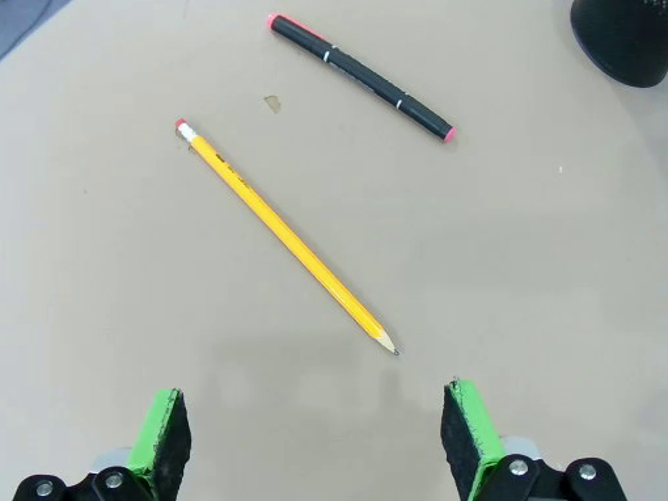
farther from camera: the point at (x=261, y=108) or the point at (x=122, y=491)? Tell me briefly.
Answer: Probably the point at (x=261, y=108).
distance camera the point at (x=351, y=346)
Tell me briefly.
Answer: Somewhere near 24.5 cm.
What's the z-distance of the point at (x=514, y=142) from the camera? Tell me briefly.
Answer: The camera is 25.5 cm from the point at (x=514, y=142).
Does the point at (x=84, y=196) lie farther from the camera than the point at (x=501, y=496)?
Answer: Yes.
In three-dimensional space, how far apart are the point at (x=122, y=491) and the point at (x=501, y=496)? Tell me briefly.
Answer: Just about 7.9 cm.
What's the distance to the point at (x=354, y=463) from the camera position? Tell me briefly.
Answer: The depth is 23.6 cm.
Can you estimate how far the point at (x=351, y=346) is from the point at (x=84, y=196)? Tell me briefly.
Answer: Around 18.9 cm, point to point.
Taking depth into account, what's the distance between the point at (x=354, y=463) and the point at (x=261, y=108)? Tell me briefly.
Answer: The distance is about 20.7 cm.
